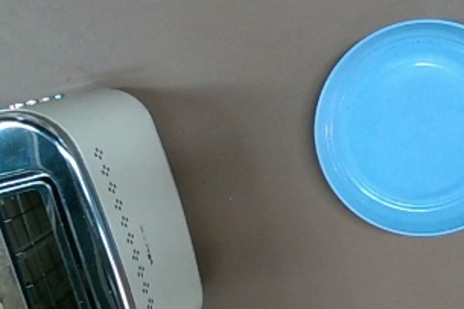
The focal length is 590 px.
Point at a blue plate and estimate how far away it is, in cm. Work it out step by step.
Position in the image: (426, 121)
Edge pixels: (425, 20), (425, 235)
Size in pixels = 235 − 20 = 215 px
Physical size ≈ 20.0 cm
Distance from the camera = focal length × physical size / size in pixels = 590 × 20.0 / 215 = 54.9 cm
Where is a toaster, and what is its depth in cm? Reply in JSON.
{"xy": [61, 177], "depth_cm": 38.9}
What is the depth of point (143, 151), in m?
0.503
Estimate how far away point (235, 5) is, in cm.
54.5
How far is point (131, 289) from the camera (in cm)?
41.5
